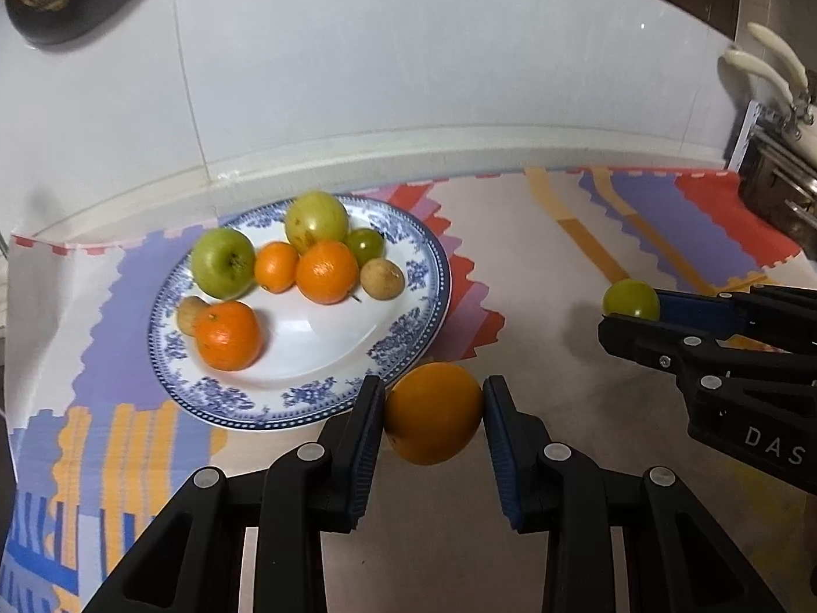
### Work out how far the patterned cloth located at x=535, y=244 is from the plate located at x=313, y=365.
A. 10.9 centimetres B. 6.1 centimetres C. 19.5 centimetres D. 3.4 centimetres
C.

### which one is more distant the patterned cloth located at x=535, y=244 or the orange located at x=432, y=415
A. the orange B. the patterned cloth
B.

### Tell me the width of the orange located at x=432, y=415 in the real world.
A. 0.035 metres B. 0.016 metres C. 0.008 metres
A.

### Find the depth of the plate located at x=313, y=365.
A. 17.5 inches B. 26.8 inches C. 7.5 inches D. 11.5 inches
C.

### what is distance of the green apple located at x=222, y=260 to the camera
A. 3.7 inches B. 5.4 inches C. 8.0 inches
C.

